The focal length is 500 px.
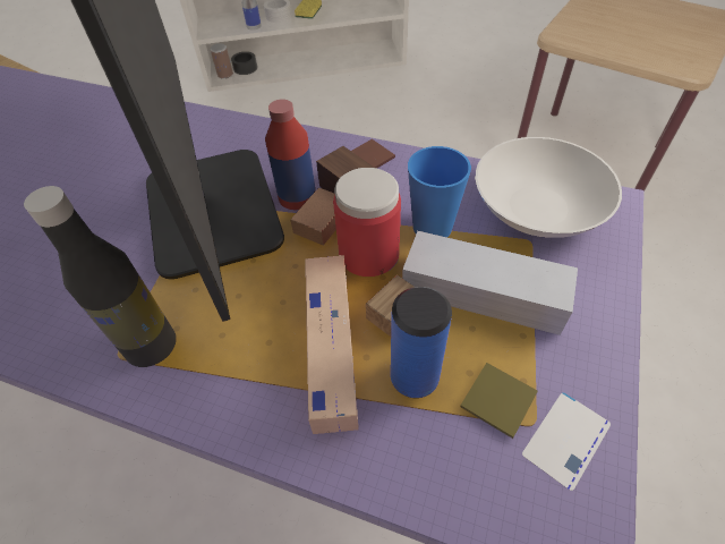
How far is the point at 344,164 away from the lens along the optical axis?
2.272 feet

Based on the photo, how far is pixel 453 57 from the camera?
2171mm

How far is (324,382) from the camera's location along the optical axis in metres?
0.503

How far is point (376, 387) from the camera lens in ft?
1.771

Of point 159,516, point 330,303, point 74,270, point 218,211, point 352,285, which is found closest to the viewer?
point 74,270

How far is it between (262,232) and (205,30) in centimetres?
162.9

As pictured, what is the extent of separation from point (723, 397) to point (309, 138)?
44.80 inches

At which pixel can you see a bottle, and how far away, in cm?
(103, 281), 45.4 cm

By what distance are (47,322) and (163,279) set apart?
14.3 centimetres

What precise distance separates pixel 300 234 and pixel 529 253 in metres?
0.301

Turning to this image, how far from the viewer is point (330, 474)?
0.488 meters

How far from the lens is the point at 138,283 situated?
495 millimetres

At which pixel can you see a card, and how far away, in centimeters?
[566, 441], 49.9 centimeters

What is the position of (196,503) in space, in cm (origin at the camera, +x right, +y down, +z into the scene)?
(-35.9, 50.1, 108.3)

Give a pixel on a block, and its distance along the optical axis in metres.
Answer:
(494, 281), 0.562 metres

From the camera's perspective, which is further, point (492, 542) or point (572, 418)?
point (572, 418)

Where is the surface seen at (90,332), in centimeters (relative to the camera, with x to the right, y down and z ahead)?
(-32.5, 7.2, 59.8)

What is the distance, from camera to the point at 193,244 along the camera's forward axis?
0.399m

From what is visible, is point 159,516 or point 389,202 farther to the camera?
point 159,516

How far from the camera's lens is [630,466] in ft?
1.584

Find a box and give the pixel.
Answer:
(329, 348)
